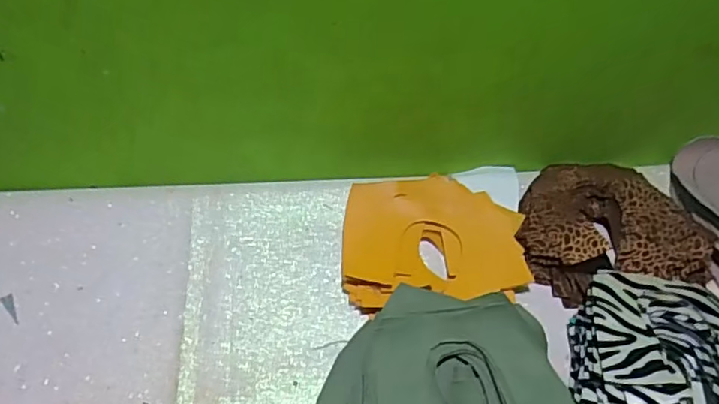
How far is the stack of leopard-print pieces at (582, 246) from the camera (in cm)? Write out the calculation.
Opposite edges: (515, 237), (716, 237)
True size ≈ 21.9 cm
Size in the image = 716 - 515 = 201 px
Focal length ≈ 590 px
Depth = focal length * true size / size in the image = 590 * 21.9 / 201 = 64.3 cm
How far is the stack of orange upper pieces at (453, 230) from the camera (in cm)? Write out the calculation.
Opposite edges: (340, 275), (532, 275)
True size ≈ 20.0 cm
Size in the image = 532 - 340 = 192 px
Depth = focal length * true size / size in the image = 590 * 20.0 / 192 = 61.5 cm
